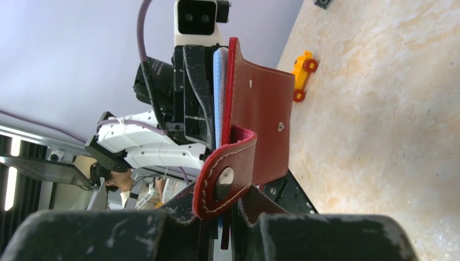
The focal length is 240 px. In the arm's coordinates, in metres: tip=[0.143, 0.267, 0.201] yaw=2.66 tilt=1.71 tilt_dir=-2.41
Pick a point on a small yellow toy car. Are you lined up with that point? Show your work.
Small yellow toy car: pixel (305, 63)
Where the gripper would land if lowered straight down: (448, 238)
Gap right in the picture ≈ 0.048 m, ignoring height (the point only appears left of the landing spot because of the viewpoint)
Gap up in the picture ≈ 0.357 m
Picture right, in the arm's axes = (cos(yaw), sin(yaw)) = (cos(2.66), sin(2.66)) = (-0.886, 0.463)
Picture up, in the arm's axes = (-sin(yaw), cos(yaw)) = (-0.463, -0.886)
Move = gap right · picture right + gap up · picture up = 0.048 · (-0.886, 0.463) + 0.357 · (-0.463, -0.886) = (-0.208, -0.294) m
Goal = tip + move = (0.143, 0.267) + (-0.208, -0.294) = (-0.065, -0.027) m
Length of the move = √((-0.208)² + (-0.294)²) = 0.360 m
Lined up (within 0.02 m)? 0.360 ≥ 0.02, so no
